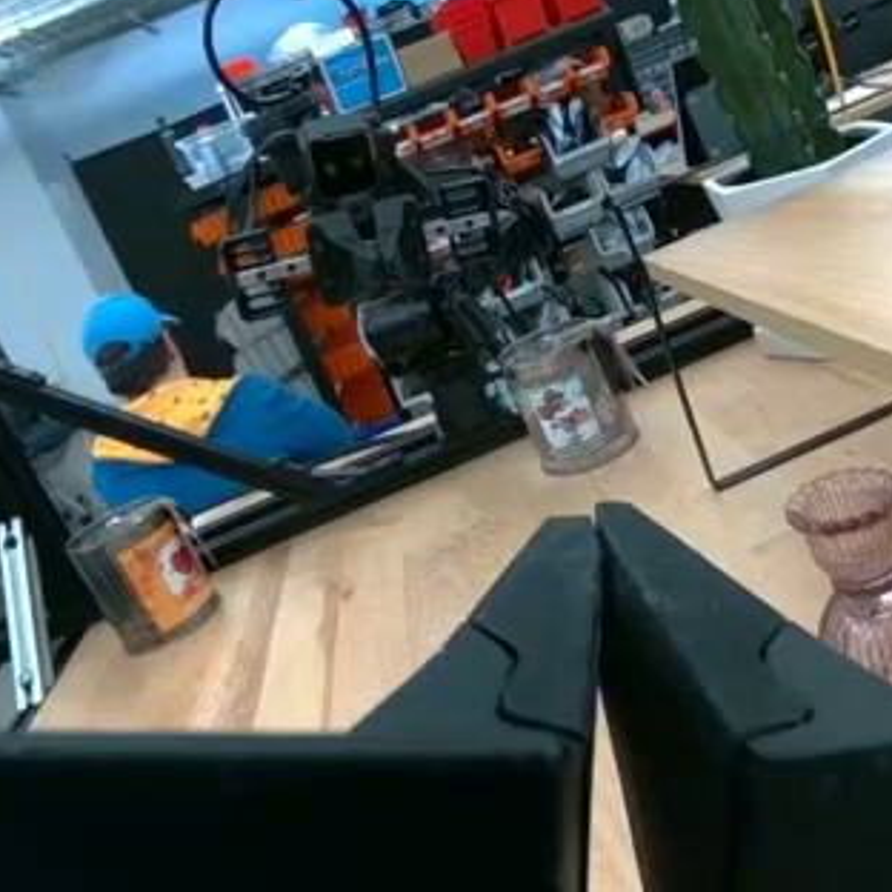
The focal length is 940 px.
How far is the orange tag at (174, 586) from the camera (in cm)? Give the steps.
Physical size ≈ 6.7 cm
Edge pixels: (143, 538), (192, 615)
Size in pixels = √((192 − 143)² + (615 − 538)²) = 91 px
Depth = focal length × physical size / size in pixels = 940 × 6.7 / 91 = 69.2 cm
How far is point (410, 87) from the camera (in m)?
2.272
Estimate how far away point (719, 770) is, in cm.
6.3
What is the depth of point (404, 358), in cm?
76.0
